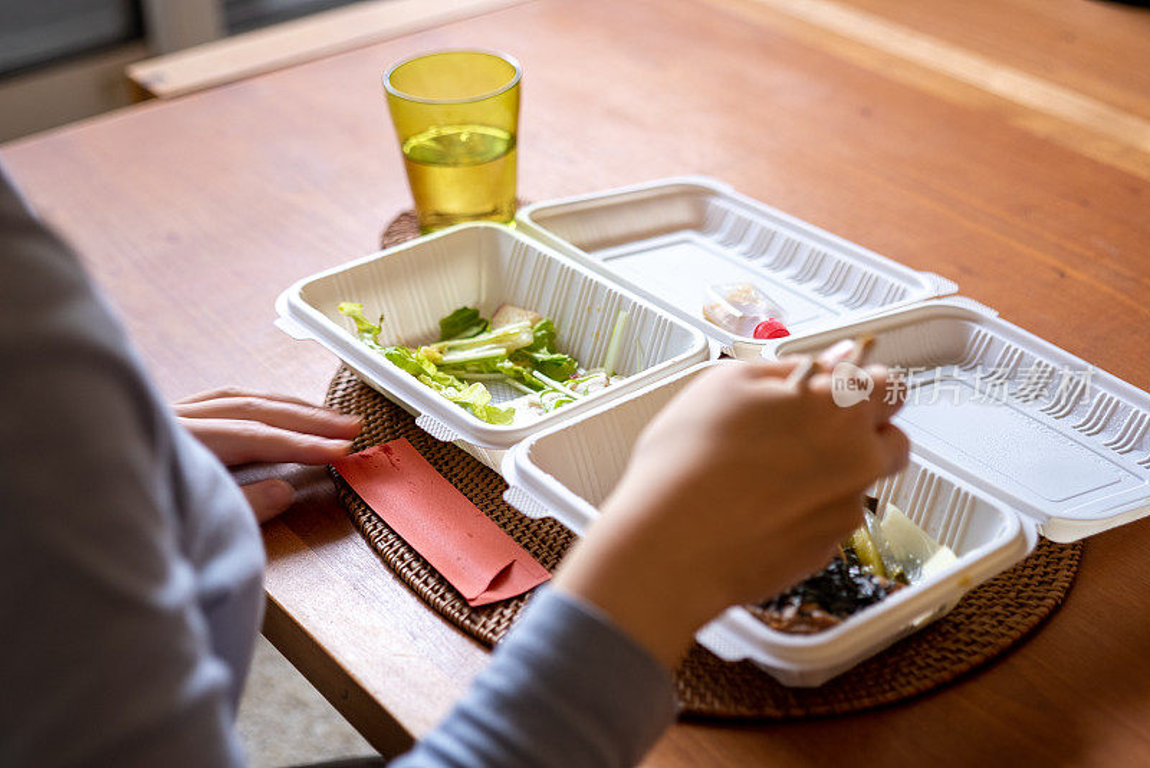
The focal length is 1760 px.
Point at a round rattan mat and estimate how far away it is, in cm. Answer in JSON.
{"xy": [700, 668], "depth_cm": 72.3}
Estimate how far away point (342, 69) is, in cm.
122.3
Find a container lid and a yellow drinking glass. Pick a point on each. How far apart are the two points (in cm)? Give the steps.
Container lid: at (725, 253), depth ≈ 98.5 cm
Yellow drinking glass: at (457, 134), depth ≈ 95.0 cm
Offset across the image ≈ 16.0 cm
Depth offset = 98.5 − 95.0 = 3.5 cm
Total distance = √(offset across the image² + depth offset²) = √(16.0² + 3.5²) = 16.4 cm
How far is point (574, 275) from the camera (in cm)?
90.6
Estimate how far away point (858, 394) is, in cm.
67.9
